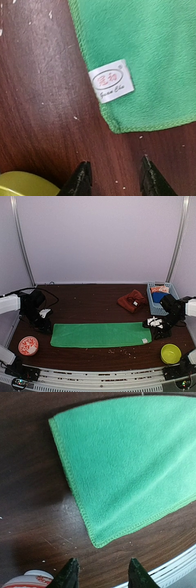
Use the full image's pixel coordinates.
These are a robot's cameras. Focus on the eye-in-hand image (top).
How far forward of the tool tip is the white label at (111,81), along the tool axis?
~5.7 cm
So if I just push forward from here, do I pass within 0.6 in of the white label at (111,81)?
no
